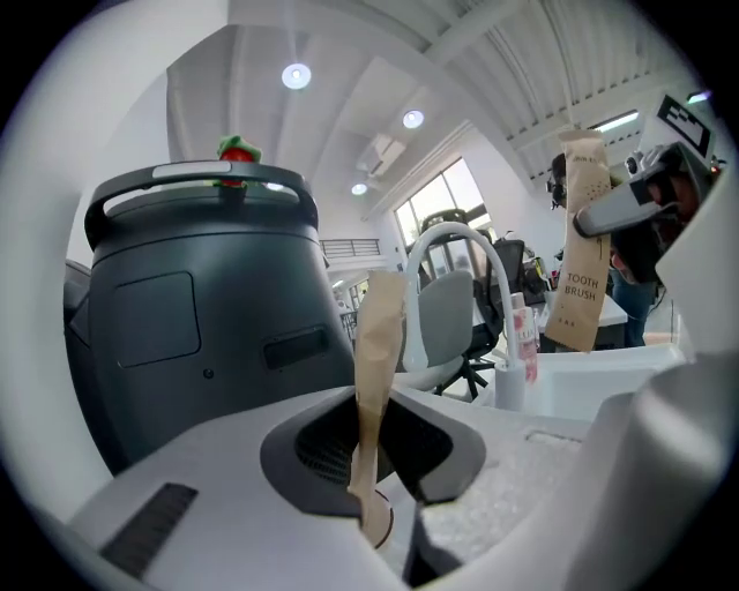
how far between the packet seen at (379,345) and the surface at (360,144)
If something is missing from the image, reply "not visible". -> 6.24 m
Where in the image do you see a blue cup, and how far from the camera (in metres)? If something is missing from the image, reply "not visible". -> not visible
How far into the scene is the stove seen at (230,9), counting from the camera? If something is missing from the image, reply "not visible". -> not visible
